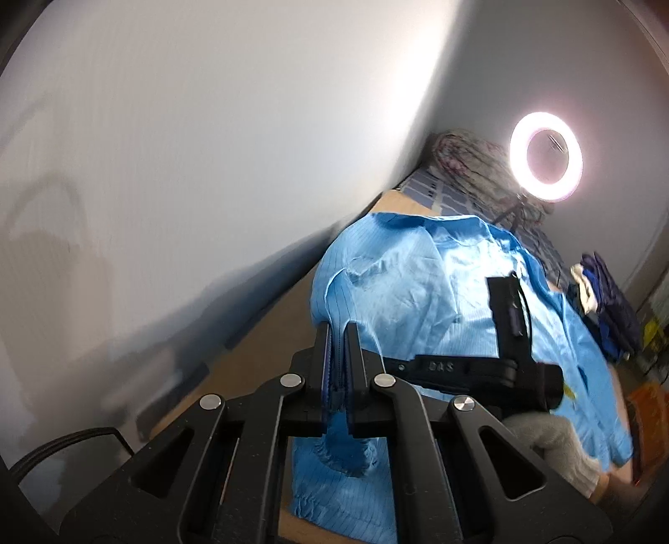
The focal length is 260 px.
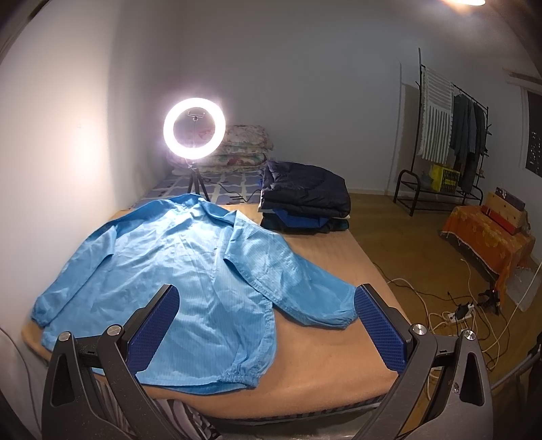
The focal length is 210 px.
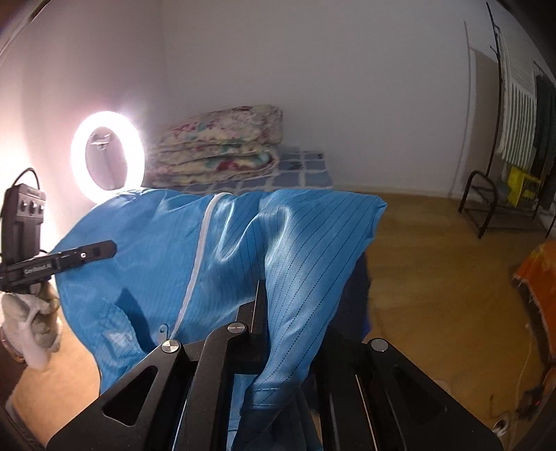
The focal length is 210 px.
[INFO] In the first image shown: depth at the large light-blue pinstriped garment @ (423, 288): 35.2 cm
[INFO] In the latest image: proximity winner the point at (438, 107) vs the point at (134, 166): The point at (134, 166)
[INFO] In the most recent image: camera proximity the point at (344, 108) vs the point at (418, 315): The point at (418, 315)
